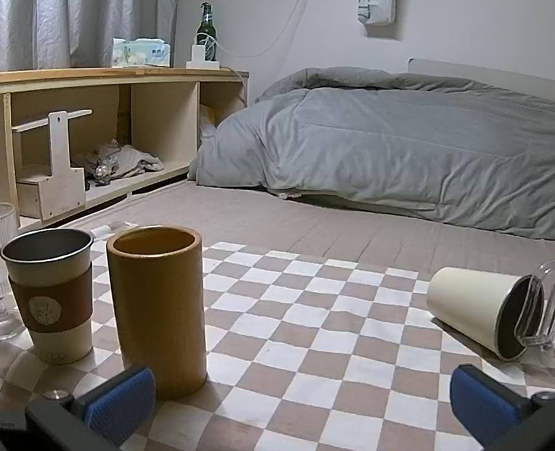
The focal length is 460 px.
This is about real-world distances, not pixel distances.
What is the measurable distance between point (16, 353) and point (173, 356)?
0.18 metres

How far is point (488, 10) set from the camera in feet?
4.17

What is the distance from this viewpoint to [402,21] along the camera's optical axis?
137.7cm

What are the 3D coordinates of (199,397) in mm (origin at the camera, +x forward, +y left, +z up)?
(340, 63, -133)

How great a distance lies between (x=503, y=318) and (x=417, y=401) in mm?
110

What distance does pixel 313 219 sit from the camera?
41.83 inches

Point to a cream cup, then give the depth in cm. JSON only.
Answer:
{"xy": [484, 311], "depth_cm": 37.7}

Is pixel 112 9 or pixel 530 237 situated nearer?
pixel 530 237

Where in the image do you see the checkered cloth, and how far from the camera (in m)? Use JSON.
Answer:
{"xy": [327, 356], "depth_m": 0.397}

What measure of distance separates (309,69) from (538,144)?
0.73 m

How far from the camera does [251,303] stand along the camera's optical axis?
49.3cm

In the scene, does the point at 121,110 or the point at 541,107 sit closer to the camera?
the point at 541,107

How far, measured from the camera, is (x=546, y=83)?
124.9 cm

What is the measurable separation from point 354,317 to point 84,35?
1.22 metres

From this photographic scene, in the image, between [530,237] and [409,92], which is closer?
[530,237]

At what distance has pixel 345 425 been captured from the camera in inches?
12.22

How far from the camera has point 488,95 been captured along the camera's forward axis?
1.26 meters

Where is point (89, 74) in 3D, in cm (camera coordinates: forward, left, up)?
(88.0, 39.9, 32.2)

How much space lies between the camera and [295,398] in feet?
1.12
